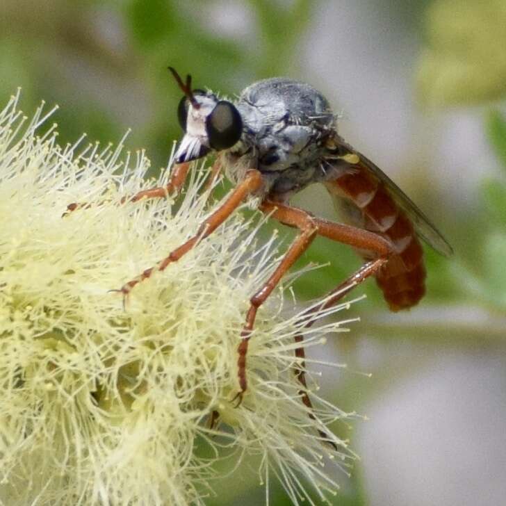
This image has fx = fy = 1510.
**How far off is the robber fly at (286, 165) from whoever took this picture? Reply in plain English.**
Approximately 6.7 cm.

